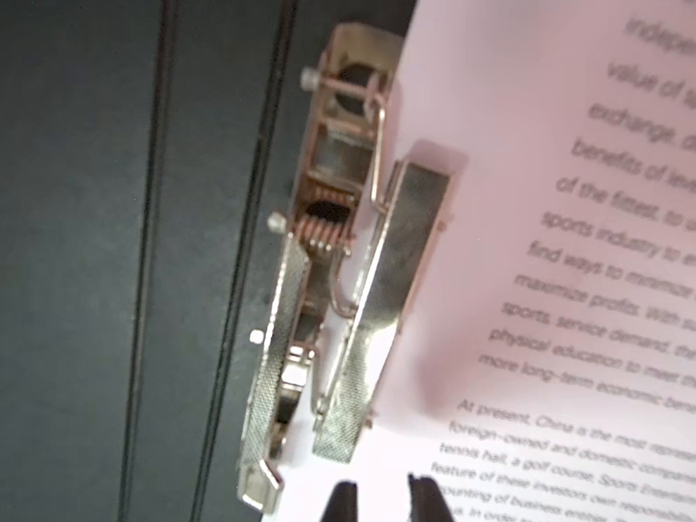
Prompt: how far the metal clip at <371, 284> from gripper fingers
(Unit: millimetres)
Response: 41 mm

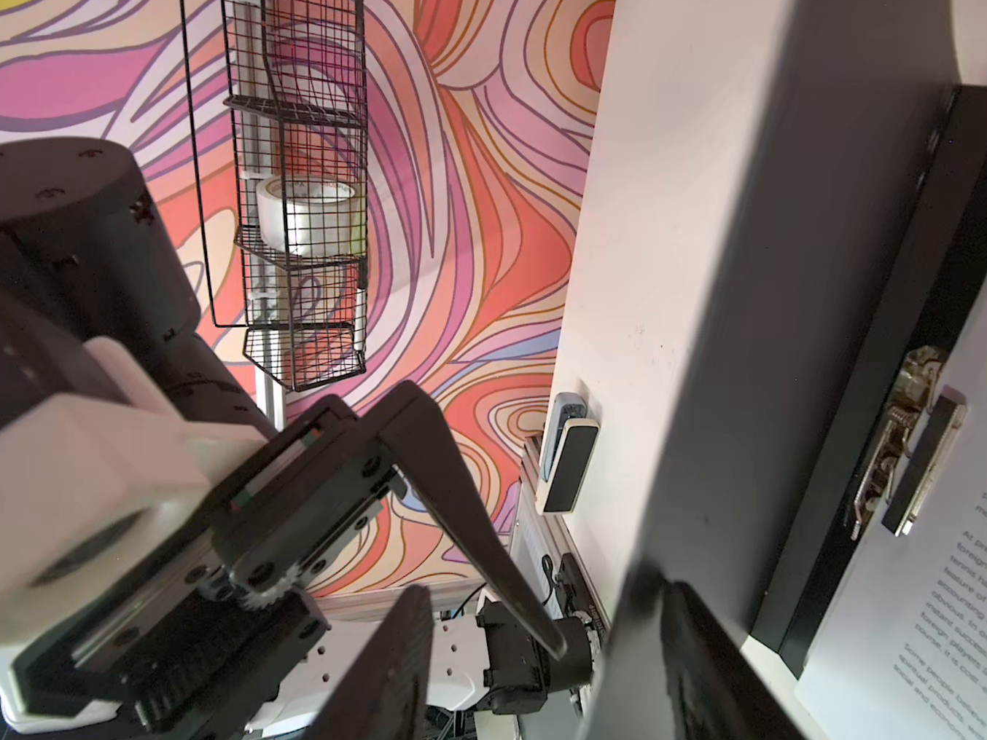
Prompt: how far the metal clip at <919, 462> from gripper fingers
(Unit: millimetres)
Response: 227 mm

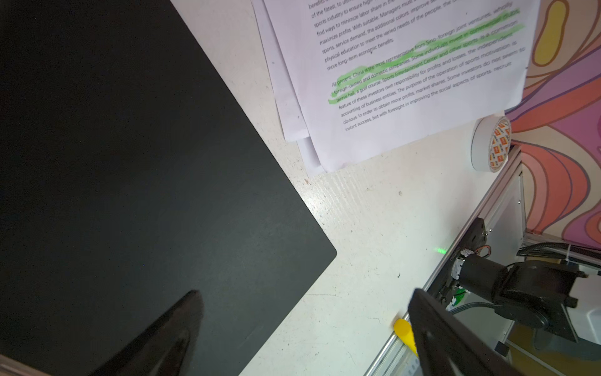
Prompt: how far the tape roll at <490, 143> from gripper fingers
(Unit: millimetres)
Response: 415 mm

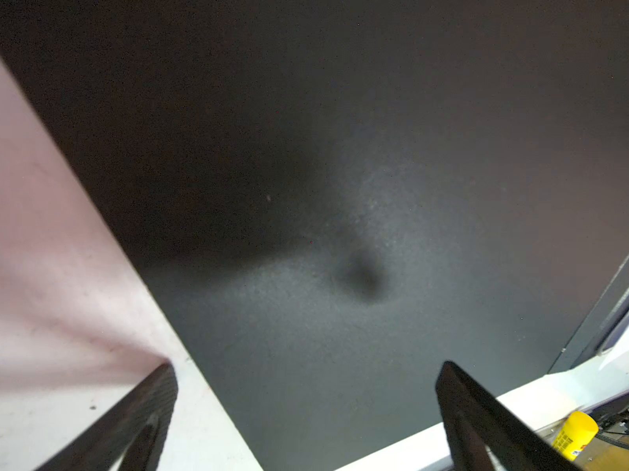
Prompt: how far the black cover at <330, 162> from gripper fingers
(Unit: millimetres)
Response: 72 mm

